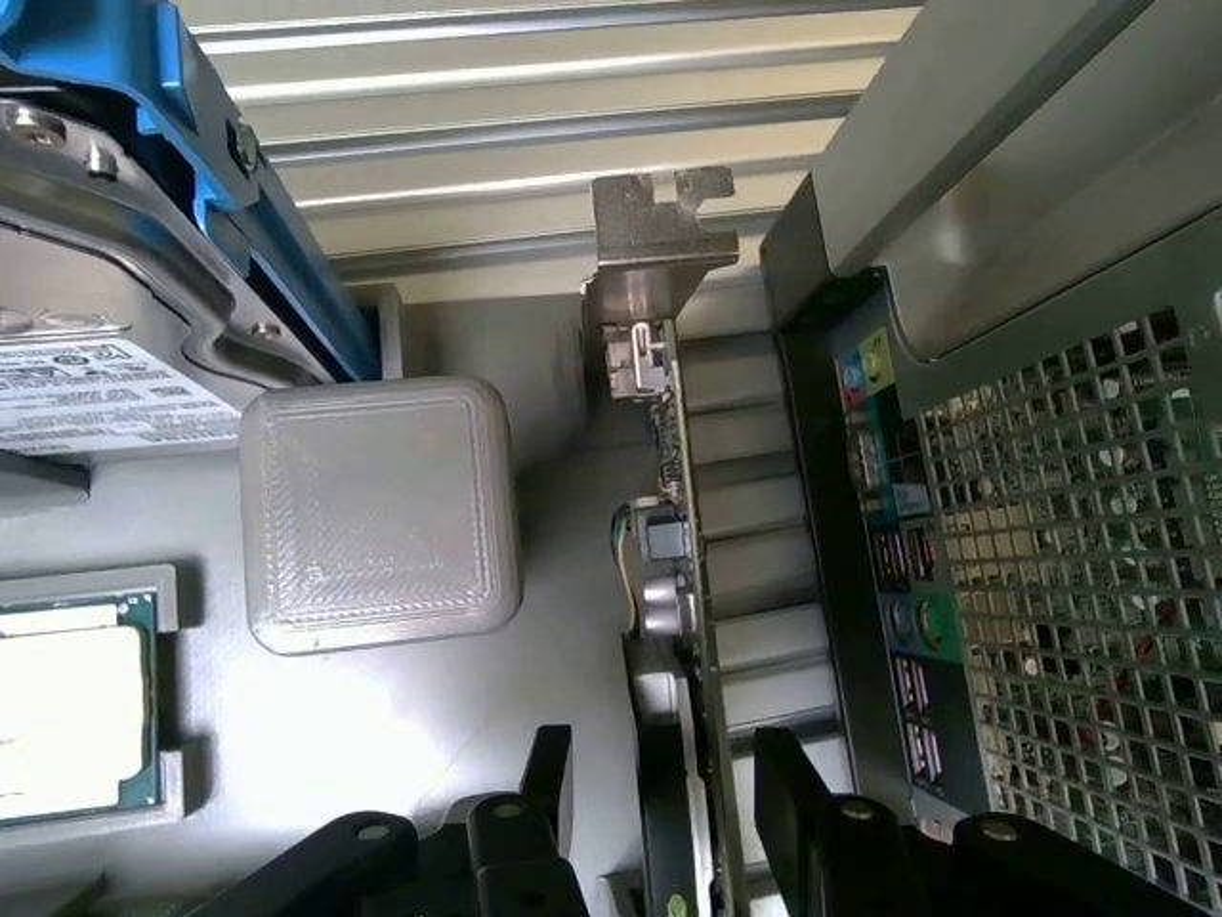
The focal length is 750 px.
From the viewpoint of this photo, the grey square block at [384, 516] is 7.9 centimeters away.
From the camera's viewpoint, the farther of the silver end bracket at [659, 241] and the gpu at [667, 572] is the gpu.
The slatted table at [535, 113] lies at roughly 24.4 centimeters from the camera.
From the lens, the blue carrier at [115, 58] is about 7.4 centimeters away.
